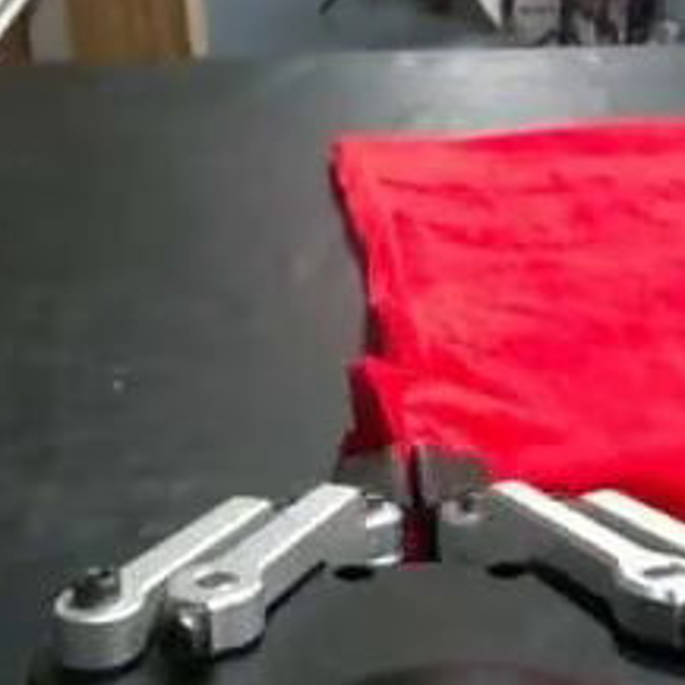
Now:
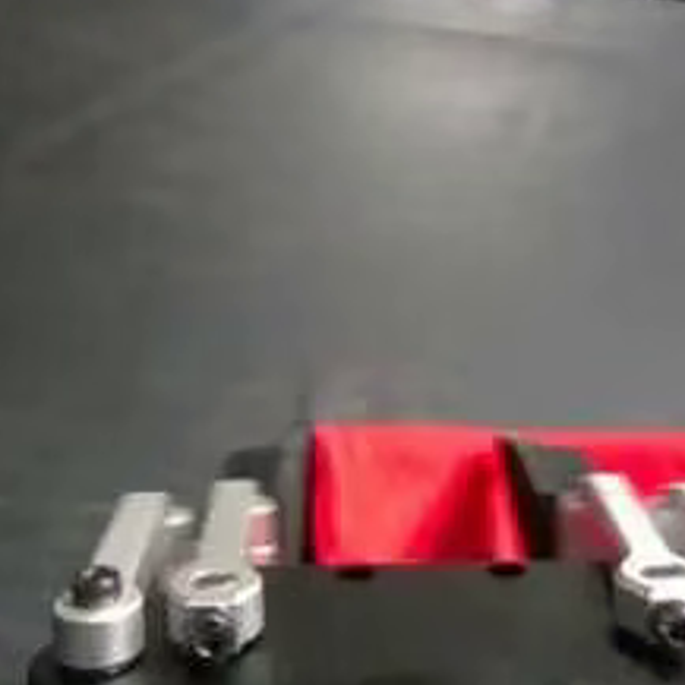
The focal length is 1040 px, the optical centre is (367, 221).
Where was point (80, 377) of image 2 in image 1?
[148, 270]
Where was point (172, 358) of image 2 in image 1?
[204, 256]
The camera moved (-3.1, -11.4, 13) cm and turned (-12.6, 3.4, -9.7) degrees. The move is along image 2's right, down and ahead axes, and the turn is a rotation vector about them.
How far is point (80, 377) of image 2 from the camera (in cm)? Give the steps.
Same point in image 1: (148, 270)
Lens distortion: small
With the camera's turn undone = (148, 270) rotated by (12.6, -3.4, 9.7) degrees = (93, -5)
Parallax in y = -5 - 377 = -382 px
Pixels from centre = -5 - 221 = -226 px
Depth = (focal length · move down - pixels from centre · move ahead) / parallax = (1040 · (-11.4) - (-226) · 13) / (-382) = (-11856 - (-2938)) / (-382) = -8918 / (-382) = 23.3 cm
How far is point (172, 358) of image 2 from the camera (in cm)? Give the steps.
Same point in image 1: (204, 256)
Lens distortion: small
With the camera's turn undone = (204, 256) rotated by (12.6, -3.4, 9.7) degrees = (152, -9)
Parallax in y = -9 - 358 = -367 px
Pixels from centre = -9 - 221 = -230 px
Depth = (focal length · move down - pixels from centre · move ahead) / parallax = (1040 · (-11.4) - (-230) · 13) / (-367) = (-11856 - (-2990)) / (-367) = -8866 / (-367) = 24.2 cm
